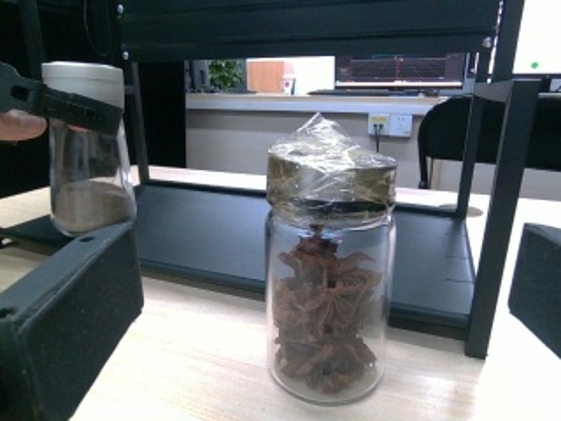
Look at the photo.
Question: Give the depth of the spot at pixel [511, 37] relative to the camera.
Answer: Looks like 25.8 cm.

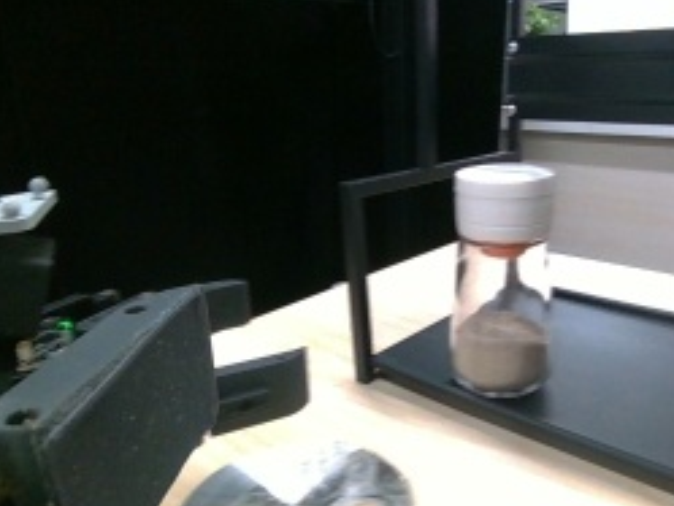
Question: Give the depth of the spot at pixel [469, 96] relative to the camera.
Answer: Looks like 156.7 cm.

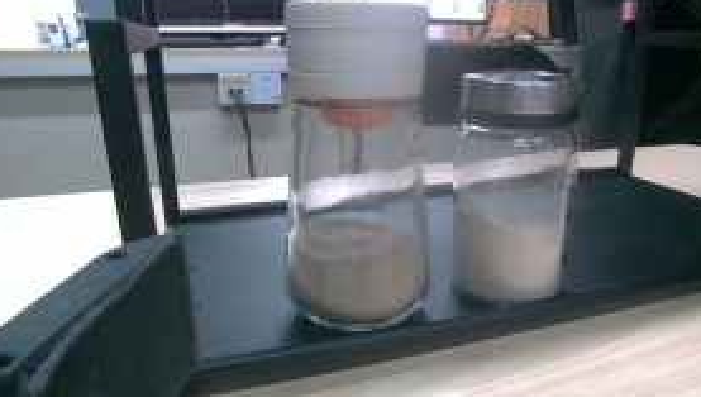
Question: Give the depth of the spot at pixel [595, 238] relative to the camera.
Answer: Looks like 41.7 cm.

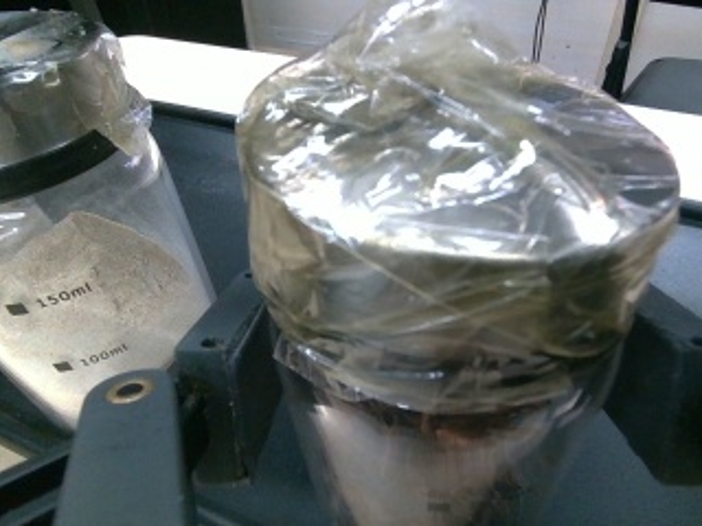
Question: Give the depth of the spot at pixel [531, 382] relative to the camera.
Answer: Looks like 6.9 cm.

